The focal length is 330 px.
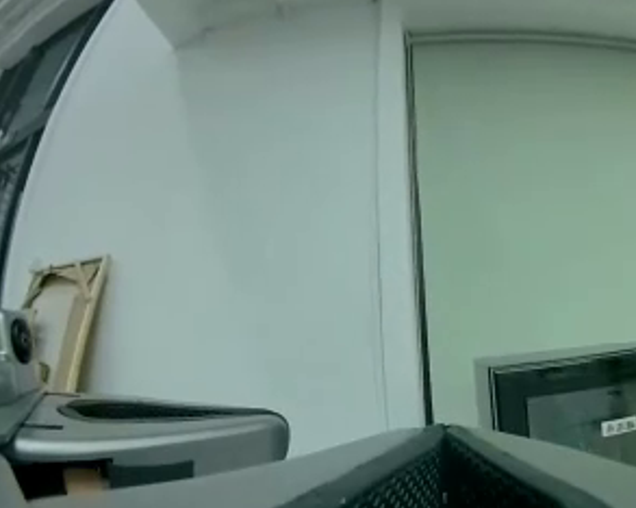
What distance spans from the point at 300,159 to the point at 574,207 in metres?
1.12

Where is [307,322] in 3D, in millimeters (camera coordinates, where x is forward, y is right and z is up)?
(1142, -42, -230)

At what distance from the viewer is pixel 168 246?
4.752ft

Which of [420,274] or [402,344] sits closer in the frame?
[402,344]

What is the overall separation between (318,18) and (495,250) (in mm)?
1463

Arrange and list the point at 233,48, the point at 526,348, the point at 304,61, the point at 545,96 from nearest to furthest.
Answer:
the point at 526,348 < the point at 545,96 < the point at 304,61 < the point at 233,48

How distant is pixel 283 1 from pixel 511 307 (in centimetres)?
181.5

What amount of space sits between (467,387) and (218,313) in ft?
3.11

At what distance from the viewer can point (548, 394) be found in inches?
13.61

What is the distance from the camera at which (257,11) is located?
165.4 centimetres

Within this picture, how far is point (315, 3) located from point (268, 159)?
0.93m

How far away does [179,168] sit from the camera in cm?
154.8

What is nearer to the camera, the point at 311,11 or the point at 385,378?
the point at 385,378

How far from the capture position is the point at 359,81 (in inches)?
52.84

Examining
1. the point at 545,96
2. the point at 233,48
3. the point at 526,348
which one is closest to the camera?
the point at 526,348

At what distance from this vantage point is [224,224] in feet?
4.49

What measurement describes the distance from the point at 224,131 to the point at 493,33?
1408 millimetres

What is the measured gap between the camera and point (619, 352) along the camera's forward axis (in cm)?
31.6

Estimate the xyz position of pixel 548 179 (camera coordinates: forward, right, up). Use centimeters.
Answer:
(108.7, 90.3, 32.9)

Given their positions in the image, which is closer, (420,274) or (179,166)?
(420,274)

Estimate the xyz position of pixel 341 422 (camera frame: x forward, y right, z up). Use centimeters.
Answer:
(101.9, 5.0, -54.5)

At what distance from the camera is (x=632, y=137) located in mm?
979

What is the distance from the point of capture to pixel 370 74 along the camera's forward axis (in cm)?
133.6
